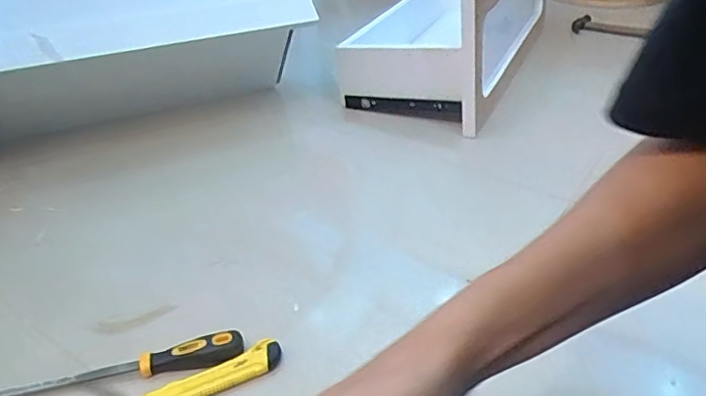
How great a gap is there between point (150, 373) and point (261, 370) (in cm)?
11.4

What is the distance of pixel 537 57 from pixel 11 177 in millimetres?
1311

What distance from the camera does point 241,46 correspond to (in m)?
0.967

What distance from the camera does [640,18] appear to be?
164.8 centimetres

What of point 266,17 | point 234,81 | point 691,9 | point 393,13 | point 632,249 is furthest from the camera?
point 393,13

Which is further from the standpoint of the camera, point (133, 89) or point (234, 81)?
point (234, 81)

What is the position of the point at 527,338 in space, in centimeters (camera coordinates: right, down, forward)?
(8.4, 6.8, 27.7)

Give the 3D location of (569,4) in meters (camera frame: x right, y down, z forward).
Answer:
(0.615, -0.552, 1.631)

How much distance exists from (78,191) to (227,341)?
0.438 meters

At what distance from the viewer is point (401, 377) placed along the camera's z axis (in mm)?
237

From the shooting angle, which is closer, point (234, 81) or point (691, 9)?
point (691, 9)

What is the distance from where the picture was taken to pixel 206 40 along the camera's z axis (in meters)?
0.904

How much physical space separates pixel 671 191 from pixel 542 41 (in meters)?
1.435

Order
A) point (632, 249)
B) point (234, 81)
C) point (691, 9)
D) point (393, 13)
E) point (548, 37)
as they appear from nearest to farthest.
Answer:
point (691, 9) → point (632, 249) → point (234, 81) → point (393, 13) → point (548, 37)

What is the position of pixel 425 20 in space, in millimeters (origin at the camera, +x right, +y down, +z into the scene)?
(182, -451, 1435)

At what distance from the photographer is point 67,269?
2.340 ft

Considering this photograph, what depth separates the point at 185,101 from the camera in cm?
112.9

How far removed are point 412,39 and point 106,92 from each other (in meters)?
0.761

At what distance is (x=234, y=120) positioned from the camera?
3.784ft

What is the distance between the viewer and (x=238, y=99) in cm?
117.7

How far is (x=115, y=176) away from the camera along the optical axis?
2.953 feet

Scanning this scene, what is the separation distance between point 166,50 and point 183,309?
0.449 metres

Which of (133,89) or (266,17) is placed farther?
(133,89)
